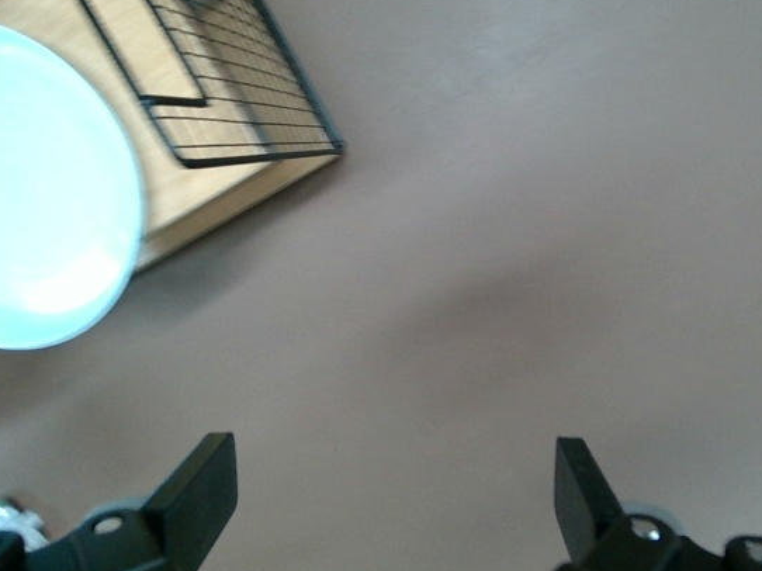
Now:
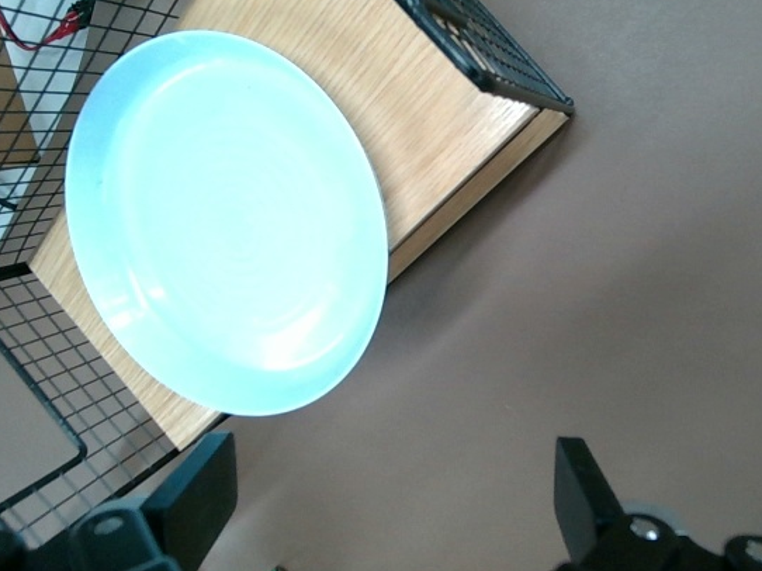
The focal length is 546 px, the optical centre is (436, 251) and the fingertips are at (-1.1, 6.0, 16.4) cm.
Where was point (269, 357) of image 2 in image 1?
[23, 301]
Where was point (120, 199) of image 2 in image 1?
out of view
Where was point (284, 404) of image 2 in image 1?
[26, 341]
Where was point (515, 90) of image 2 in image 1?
[233, 160]
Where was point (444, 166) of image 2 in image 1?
[194, 185]
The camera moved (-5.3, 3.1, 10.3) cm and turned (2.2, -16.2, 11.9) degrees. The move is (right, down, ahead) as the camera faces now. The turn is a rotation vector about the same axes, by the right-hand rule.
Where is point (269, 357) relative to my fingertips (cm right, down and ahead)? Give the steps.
In image 1: (23, 301)
Lens distortion: small, but the point shifts too little to triangulate reliably
Estimated depth ≈ 29.0 cm
Right of the camera = (x - centre x) × depth / focal length = (269 - 436) × 29.0 / 546 = -8.9 cm
Down from the camera = (y - centre y) × depth / focal length = (357 - 251) × 29.0 / 546 = 5.6 cm
From the fingertips = (right, down, depth) - fingertips = (-8.9, 5.6, 29.0) - (-1.1, 6.0, 16.4) = (-7.8, -0.4, 12.6) cm
Between the fingers? no
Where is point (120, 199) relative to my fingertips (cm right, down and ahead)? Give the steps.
In image 1: out of view, so can't triangulate
Estimated depth ≈ 29.4 cm
Right of the camera ≈ -17.2 cm
Down from the camera ≈ -2.8 cm
From the fingertips = (right, down, depth) - fingertips = (-17.2, -2.8, 29.4) - (-1.1, 6.0, 16.4) = (-16.1, -8.8, 13.0) cm
Between the fingers? no
